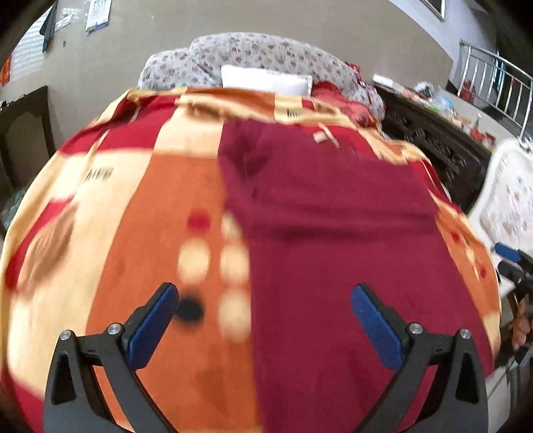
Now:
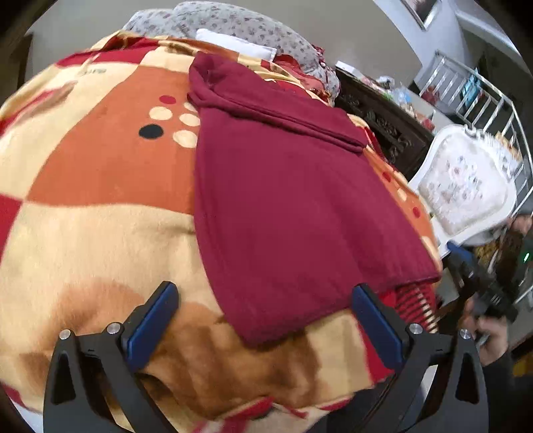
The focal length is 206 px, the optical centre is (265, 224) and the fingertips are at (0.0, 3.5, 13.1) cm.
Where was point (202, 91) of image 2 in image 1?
[242, 204]
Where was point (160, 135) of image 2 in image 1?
[202, 315]
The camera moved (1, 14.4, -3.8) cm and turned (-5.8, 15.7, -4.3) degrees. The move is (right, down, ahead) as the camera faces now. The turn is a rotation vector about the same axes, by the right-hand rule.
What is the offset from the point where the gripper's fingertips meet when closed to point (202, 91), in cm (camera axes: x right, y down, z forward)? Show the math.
Same point in image 1: (242, 204)
Lens distortion: too large to triangulate
Estimated depth ~ 24.2 cm
Right of the camera ~ -9.2 cm
Down from the camera ~ -19.3 cm
From the fingertips = (right, down, depth) - fingertips = (-9.2, -19.3, 24.2) - (0.0, 3.5, 13.1) = (-9.2, -22.8, 11.1) cm
Between the fingers? no
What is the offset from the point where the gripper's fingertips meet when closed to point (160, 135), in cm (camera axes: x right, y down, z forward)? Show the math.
Same point in image 1: (202, 315)
Lens distortion: too large to triangulate
Estimated depth ~ 17.4 cm
Right of the camera ~ -10.6 cm
Down from the camera ~ -9.0 cm
From the fingertips = (right, down, depth) - fingertips = (-10.6, -9.0, 17.4) - (0.0, 3.5, 13.1) = (-10.6, -12.5, 4.3) cm
Between the fingers? no
